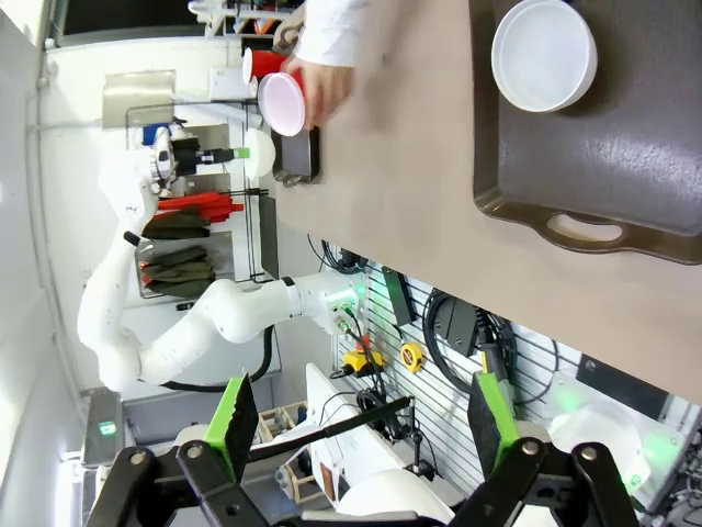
<question>is the spot at pixel (351, 254) closer than 200 centimeters to the camera</question>
<answer>Yes</answer>
<question>Need depth of the spot at pixel (402, 316) from the camera. (Unit: centimetres)</question>
<answer>90.6</answer>
<question>What depth does the camera see the spot at pixel (389, 204) at? (Unit: centimetres)</question>
<answer>65.3</answer>
<question>Give me the depth of the spot at pixel (206, 369). (Unit: centimetres)</question>
<answer>442.3</answer>
<question>How far is the spot at pixel (626, 347) from where the picture was taken? (Unit: centimetres)</question>
<answer>32.0</answer>
<question>How far is the spot at pixel (646, 175) from me, looking through this camera? (Unit: centimetres)</question>
<answer>27.8</answer>
